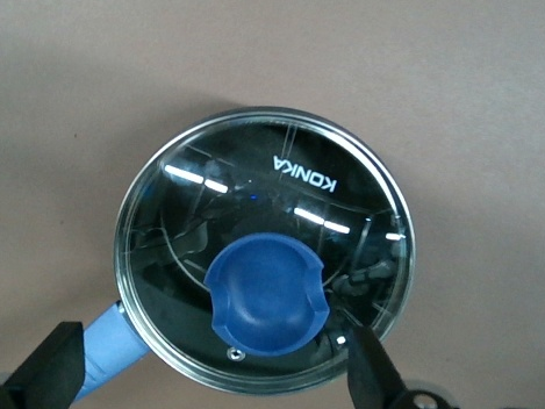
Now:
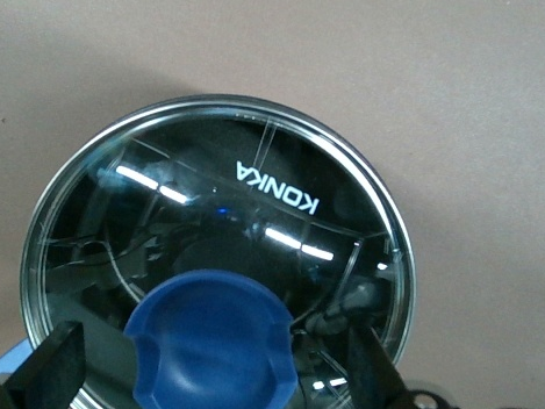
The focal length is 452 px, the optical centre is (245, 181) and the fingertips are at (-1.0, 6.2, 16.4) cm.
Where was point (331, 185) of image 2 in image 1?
[345, 169]
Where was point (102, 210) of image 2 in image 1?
[159, 204]
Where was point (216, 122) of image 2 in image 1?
[250, 128]
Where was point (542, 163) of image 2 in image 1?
[519, 143]
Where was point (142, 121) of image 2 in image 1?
[196, 132]
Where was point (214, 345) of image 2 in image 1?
[267, 287]
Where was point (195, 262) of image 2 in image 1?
[247, 232]
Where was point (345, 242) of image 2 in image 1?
[359, 218]
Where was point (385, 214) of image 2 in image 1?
[387, 190]
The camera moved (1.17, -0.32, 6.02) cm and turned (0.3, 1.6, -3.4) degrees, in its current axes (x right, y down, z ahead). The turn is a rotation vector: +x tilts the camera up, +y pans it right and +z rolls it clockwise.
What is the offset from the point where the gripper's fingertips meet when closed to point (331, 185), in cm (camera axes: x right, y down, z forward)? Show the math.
Same point in image 1: (345, 169)
Lens distortion: small
Without the rotation = (345, 169) rotated by (-0.3, -1.6, 3.4) degrees = (332, 177)
Disparity in y = 177 - 185 = -8 px, too small to triangulate
Depth ≈ 19.9 cm
Right of the camera = (x - centre x) · depth / focal length = (331 - 245) · 19.9 / 452 = 3.8 cm
Down from the camera = (y - centre y) · depth / focal length = (185 - 181) · 19.9 / 452 = 0.2 cm
From the fingertips = (right, down, depth) - fingertips = (3.8, 0.2, 19.9) - (-1.0, 6.2, 16.4) = (4.8, -6.0, 3.5) cm
Would closing now pinch that exact spot? no
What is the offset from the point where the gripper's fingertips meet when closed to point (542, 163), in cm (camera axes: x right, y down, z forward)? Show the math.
Same point in image 1: (519, 143)
Lens distortion: small
Without the rotation = (519, 143) rotated by (-0.3, -1.6, 3.4) degrees = (504, 162)
Disparity in x = 504 - 542 = -38 px
Pixels from centre = 504 - 245 = 259 px
Depth = (focal length · move right - pixels from centre · move ahead) / disparity = (452 · 1.17 - 259 · 6.02) / (-38) = (528.84 - 1559.18) / (-38) = -1030.34 / (-38) = 27.1 cm
Right of the camera ≈ 18.0 cm
Down from the camera ≈ -1.1 cm
From the fingertips = (right, down, depth) - fingertips = (18.0, -1.1, 27.1) - (-1.0, 6.2, 16.4) = (19.0, -7.3, 10.7) cm
Would closing now pinch that exact spot? no
